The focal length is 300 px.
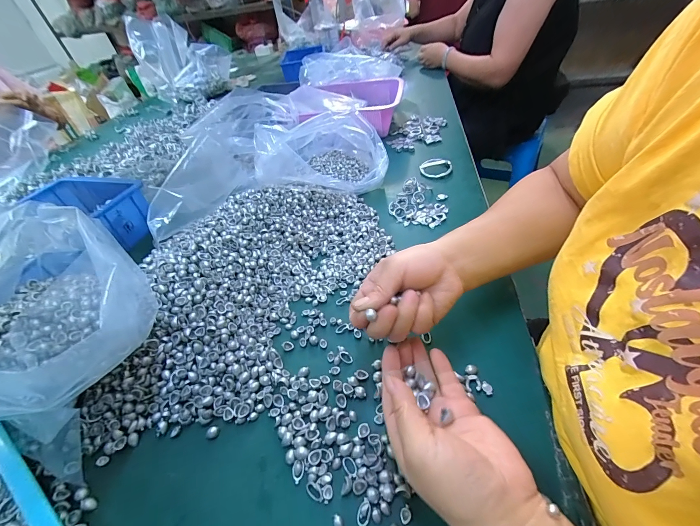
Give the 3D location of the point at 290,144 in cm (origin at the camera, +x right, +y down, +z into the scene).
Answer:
(-10.6, -21.0, 52.7)

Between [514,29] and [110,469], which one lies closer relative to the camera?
[110,469]

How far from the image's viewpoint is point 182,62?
1.075 metres

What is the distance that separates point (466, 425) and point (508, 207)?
0.727ft

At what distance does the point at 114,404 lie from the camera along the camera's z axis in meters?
0.298

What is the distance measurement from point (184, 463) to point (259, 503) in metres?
0.085

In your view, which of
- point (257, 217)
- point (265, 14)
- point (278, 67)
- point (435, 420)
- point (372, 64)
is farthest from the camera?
point (265, 14)

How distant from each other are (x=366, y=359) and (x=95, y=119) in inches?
111.20

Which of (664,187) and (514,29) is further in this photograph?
(514,29)

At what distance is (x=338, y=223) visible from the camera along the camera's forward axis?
485 mm

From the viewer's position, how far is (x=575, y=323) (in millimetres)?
224

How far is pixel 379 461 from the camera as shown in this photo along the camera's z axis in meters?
0.248

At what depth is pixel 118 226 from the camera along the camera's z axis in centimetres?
50.0

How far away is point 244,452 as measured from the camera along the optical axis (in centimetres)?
27.2

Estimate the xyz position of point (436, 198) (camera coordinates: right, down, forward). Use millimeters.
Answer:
(146, -109, 503)

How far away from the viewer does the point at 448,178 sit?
1.775ft

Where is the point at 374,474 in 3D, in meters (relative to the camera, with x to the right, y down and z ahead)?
(0.020, 0.173, 0.242)

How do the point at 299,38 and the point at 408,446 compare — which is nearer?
the point at 408,446

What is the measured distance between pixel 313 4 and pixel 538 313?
1348 millimetres

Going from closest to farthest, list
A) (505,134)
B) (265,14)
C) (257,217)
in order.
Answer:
(257,217)
(505,134)
(265,14)

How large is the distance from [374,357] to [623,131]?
284mm

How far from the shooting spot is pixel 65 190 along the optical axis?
0.561 m

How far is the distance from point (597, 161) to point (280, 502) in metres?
0.386
